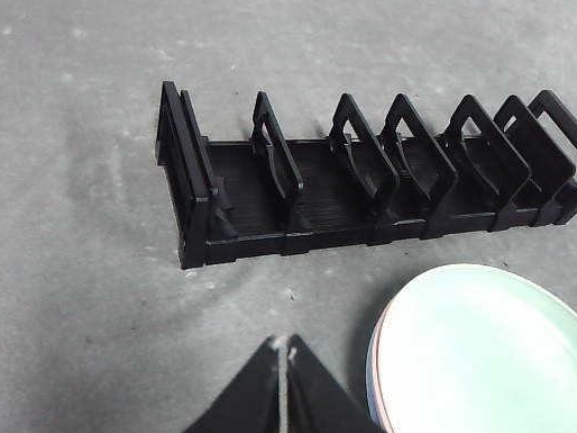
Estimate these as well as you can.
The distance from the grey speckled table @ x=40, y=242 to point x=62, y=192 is 48 mm.
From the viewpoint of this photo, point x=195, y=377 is 327 mm away.
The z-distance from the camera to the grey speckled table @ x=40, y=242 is 358 mm.
